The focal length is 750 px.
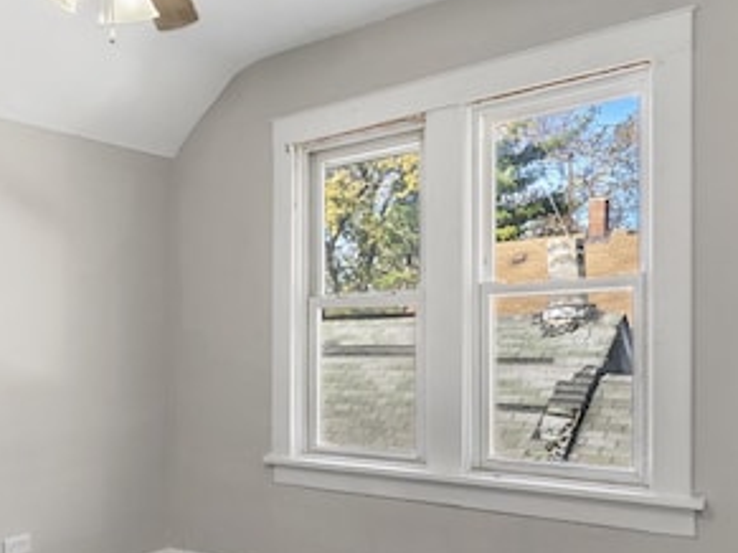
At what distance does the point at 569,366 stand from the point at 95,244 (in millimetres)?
2179

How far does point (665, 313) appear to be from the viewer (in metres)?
2.79

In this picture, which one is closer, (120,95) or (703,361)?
(703,361)

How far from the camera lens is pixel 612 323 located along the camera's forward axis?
2.96m

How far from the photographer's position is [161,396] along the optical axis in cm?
386

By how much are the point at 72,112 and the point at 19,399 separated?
52.3 inches

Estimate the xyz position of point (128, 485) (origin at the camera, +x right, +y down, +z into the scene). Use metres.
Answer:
(-1.22, 1.07, 3.62)

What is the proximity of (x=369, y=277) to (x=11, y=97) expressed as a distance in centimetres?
175

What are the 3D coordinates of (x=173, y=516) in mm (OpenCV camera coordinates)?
(-1045, 1287, 3843)

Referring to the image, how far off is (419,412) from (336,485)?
520mm

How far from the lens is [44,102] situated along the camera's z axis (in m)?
3.20

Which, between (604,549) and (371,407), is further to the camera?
(371,407)

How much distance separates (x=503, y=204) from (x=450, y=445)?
99cm

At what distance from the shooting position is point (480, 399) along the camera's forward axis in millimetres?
3156

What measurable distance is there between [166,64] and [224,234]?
862 millimetres

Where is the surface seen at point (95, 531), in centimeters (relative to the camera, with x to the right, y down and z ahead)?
(-132, 124, 341)

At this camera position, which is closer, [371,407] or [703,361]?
[703,361]

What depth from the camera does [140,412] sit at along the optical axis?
147 inches

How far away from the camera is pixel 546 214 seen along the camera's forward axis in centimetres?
311

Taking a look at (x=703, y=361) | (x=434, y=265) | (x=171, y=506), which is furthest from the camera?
(x=171, y=506)

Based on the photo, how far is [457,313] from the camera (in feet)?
10.4

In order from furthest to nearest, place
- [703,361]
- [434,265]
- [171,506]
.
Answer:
1. [171,506]
2. [434,265]
3. [703,361]

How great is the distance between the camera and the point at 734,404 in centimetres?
269
